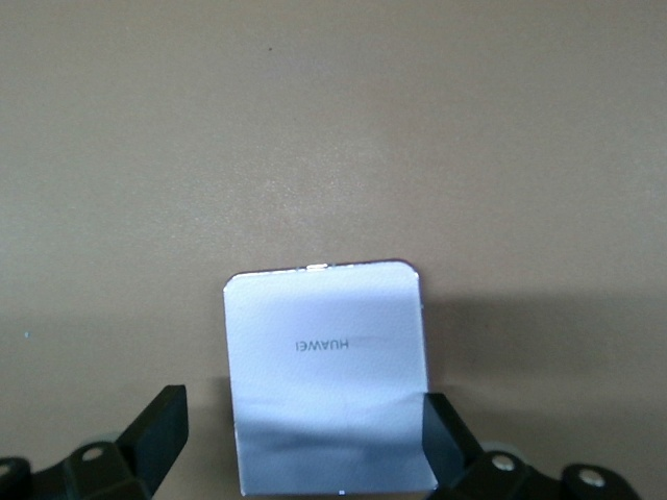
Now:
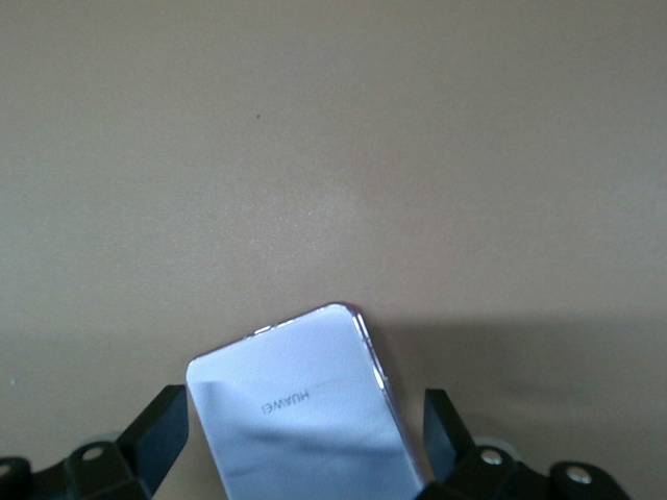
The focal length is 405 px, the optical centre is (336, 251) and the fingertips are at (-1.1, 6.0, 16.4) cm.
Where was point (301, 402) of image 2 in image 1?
[339, 350]
